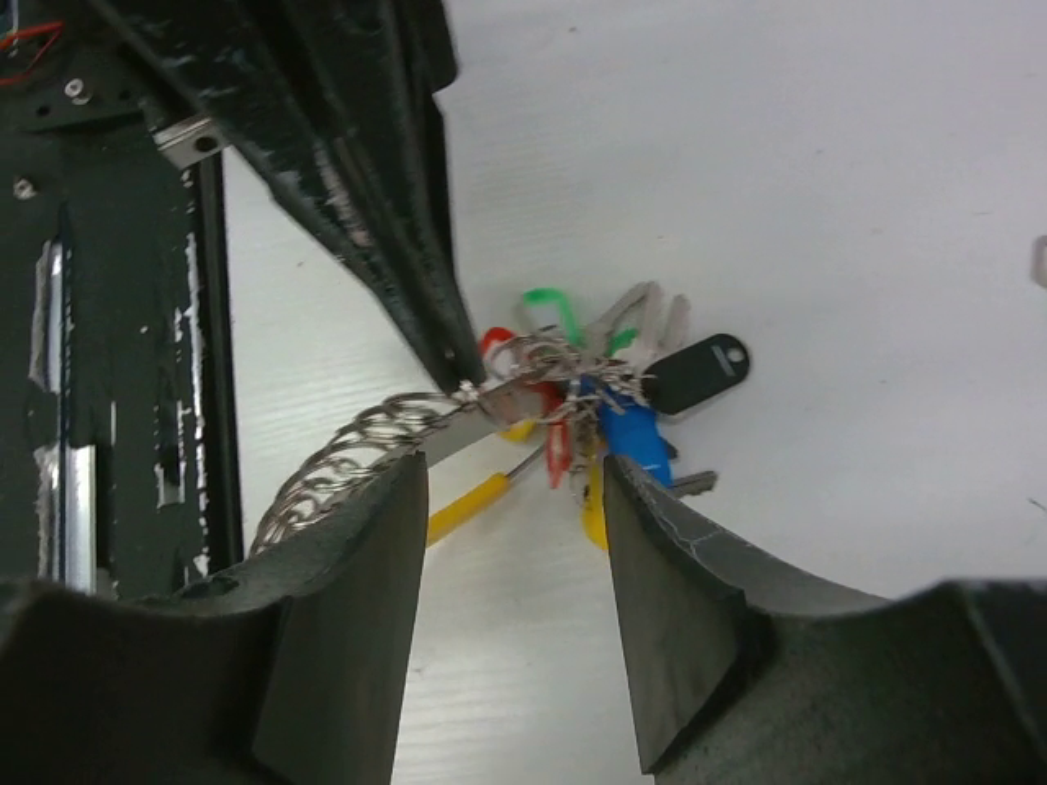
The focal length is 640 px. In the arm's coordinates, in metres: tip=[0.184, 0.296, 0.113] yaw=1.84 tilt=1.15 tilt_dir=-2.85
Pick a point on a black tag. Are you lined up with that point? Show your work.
Black tag: pixel (699, 372)
Where the gripper would land if lowered vertically: (532, 506)
Offset right in the image ≈ 0.066 m
Offset up in the image ≈ 0.050 m
Image right, in the arm's axes = (cos(yaw), sin(yaw)) = (cos(1.84), sin(1.84)) = (-0.266, 0.964)
Image up, in the arm's axes = (-sin(yaw), cos(yaw)) = (-0.964, -0.266)
Move = offset right × image right + offset up × image up = 0.066 × (-0.266, 0.964) + 0.050 × (-0.964, -0.266) = (-0.066, 0.050) m
New position = tip + move = (0.184, 0.296) + (-0.066, 0.050) = (0.118, 0.346) m
Length of the move = √((-0.066)² + 0.050²) = 0.083 m
Lined up (within 0.02 m)? 0.083 ≥ 0.02, so no
